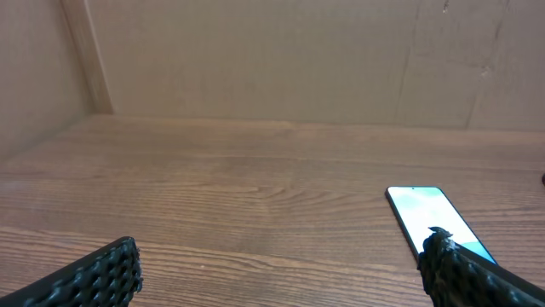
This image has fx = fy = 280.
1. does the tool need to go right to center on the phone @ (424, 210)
Yes
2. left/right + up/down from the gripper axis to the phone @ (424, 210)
19.2 cm right, then 14.5 cm down
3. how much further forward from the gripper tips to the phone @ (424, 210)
21.2 cm
